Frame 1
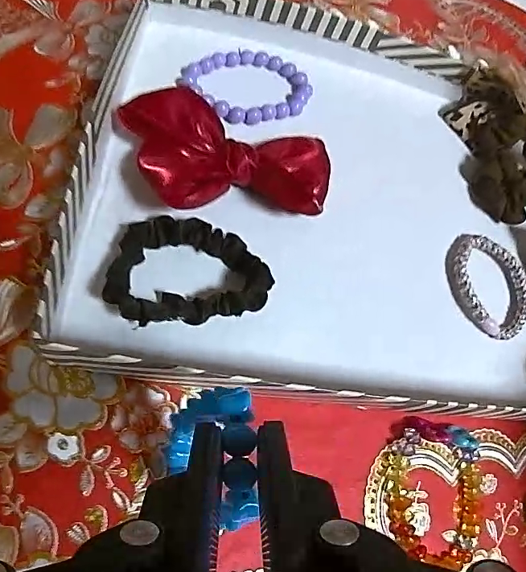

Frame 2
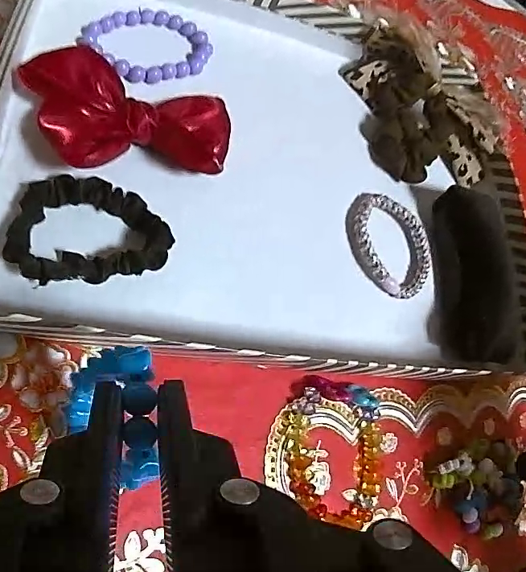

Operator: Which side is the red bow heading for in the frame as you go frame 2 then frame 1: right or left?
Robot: right
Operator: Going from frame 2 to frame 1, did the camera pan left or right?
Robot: left
